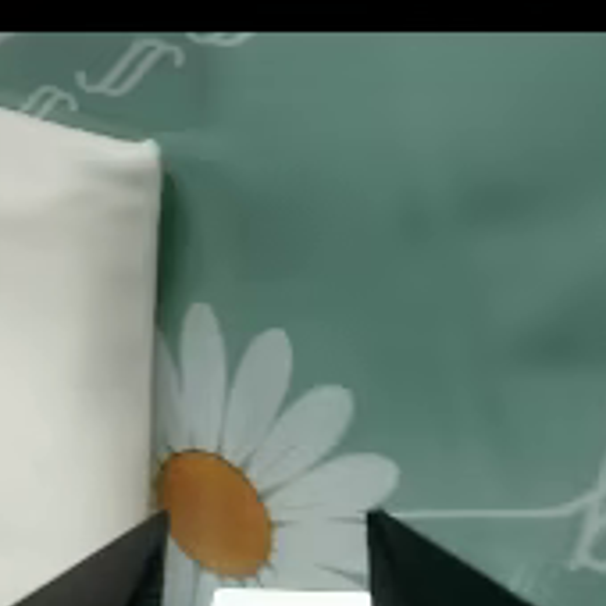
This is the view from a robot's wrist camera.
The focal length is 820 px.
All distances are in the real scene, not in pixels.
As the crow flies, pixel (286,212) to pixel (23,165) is 8 centimetres.
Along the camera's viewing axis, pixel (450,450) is 19 centimetres out.
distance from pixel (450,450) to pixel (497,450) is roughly 1 centimetre
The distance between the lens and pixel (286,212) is 19 centimetres.
